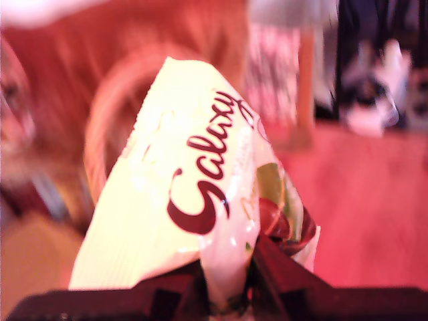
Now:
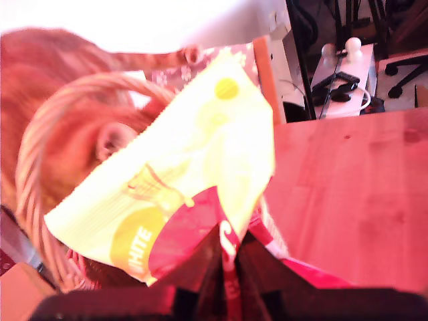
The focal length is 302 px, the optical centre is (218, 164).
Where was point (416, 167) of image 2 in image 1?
out of view
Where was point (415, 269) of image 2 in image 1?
out of view
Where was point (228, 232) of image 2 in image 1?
moved
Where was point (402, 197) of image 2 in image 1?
out of view
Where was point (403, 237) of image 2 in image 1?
out of view
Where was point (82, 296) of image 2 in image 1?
on the gripper
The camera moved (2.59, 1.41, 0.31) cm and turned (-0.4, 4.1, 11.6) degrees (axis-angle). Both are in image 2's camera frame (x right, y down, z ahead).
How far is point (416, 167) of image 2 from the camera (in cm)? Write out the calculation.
In image 1: out of view, so can't triangulate
Estimated depth ≈ 39.9 cm
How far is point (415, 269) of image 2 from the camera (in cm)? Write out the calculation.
In image 1: out of view, so can't triangulate
Estimated depth ≈ 29.1 cm
